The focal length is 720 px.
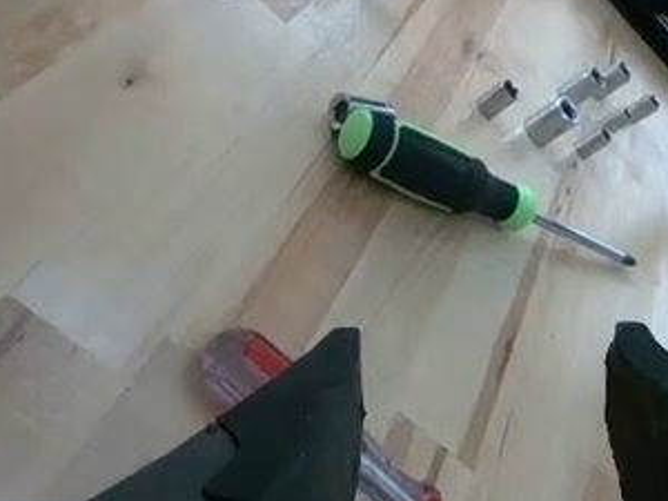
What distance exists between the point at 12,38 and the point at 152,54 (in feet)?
0.164

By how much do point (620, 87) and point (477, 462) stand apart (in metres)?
0.345

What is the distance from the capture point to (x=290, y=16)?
1.127ft

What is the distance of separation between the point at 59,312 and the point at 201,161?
81 millimetres

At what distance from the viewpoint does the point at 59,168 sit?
24.9cm

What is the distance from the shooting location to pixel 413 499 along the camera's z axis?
9.72 inches

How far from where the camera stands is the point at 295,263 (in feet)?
0.933

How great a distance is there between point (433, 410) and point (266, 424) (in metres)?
0.227

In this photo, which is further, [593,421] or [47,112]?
[593,421]

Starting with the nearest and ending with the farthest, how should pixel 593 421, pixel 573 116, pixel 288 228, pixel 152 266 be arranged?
pixel 152 266 → pixel 288 228 → pixel 593 421 → pixel 573 116

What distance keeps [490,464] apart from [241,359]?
123 mm

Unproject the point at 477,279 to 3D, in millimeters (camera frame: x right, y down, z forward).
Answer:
(69, 14, 339)

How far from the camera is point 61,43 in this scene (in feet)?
0.882

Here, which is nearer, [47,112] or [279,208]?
[47,112]

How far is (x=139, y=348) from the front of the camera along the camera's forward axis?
237 millimetres

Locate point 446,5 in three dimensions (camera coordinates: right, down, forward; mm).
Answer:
(68, -147, 426)

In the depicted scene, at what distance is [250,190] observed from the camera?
0.288 m

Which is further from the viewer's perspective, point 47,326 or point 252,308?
point 252,308

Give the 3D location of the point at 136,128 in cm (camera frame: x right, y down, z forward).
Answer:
(-7.0, -4.5, 27.2)

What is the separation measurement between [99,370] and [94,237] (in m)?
0.045

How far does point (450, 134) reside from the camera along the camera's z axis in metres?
0.375

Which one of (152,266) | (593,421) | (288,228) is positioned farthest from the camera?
(593,421)

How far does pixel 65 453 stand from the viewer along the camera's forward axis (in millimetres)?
214
